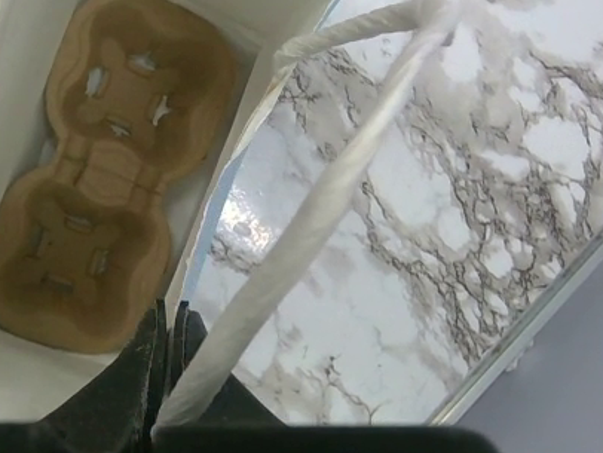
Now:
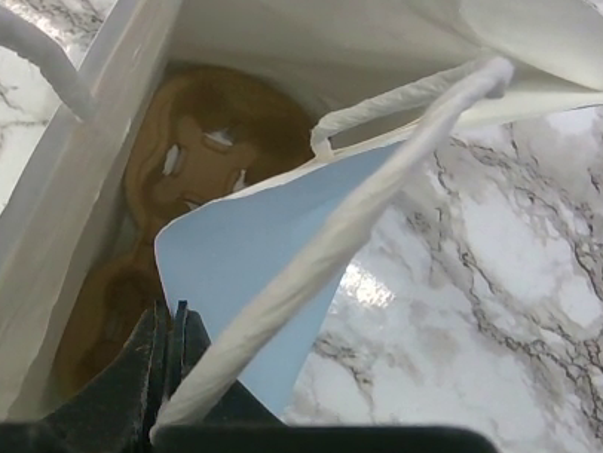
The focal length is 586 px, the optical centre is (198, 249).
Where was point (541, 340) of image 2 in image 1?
[420, 261]
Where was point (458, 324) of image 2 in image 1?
[354, 245]
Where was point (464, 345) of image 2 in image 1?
[358, 263]
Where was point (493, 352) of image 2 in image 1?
[382, 271]
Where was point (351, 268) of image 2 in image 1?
[265, 191]
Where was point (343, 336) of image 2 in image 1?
[255, 253]
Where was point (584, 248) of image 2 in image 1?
[461, 183]
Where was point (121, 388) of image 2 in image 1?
on the gripper
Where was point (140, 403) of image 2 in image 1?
on the gripper
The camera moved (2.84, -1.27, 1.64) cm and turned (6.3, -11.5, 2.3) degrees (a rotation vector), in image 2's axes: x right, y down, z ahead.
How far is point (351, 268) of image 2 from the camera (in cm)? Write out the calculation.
Same point in image 1: (265, 191)
Lens distortion: small
With the camera's turn undone = (265, 191) rotated by (-6.3, 11.5, -2.3) degrees = (387, 250)
Parallax in x = 387 − 351 = 36 px
Pixels from centre = 387 − 198 = 189 px
Depth = (focal length × move right − pixels from centre × move ahead) / parallax = (586 × 2.84 − 189 × 1.64) / 36 = (1664.24 − 309.96) / 36 = 1354.28 / 36 = 37.6 cm
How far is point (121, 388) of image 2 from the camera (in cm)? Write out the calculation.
Same point in image 1: it moves with the camera, so can't triangulate
Depth ≈ 9.4 cm
